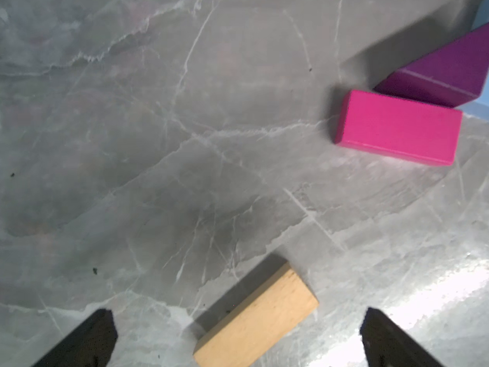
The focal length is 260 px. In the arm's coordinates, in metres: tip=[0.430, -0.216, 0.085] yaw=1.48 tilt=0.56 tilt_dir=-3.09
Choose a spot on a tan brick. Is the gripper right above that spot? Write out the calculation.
Tan brick: at (256, 327)
Spot straight below the gripper: (254, 269)
Offset right in the picture ≈ 0.002 m
Offset up in the picture ≈ -0.027 m
Picture right, in the arm's axes = (cos(yaw), sin(yaw)) = (cos(1.48), sin(1.48)) = (0.091, 0.996)
Picture up, in the arm's axes = (-sin(yaw), cos(yaw)) = (-0.996, 0.091)
Move = offset right × picture right + offset up × picture up = 0.002 × (0.091, 0.996) + (-0.027) × (-0.996, 0.091) = (0.027, 0.000) m
Target = tip + move = (0.430, -0.216) + (0.027, 0.000) = (0.457, -0.216) m
Length of the move = √(0.027² + 0.000²) = 0.027 m
Lined up (within 0.02 m)? 0.027 ≥ 0.02, so no
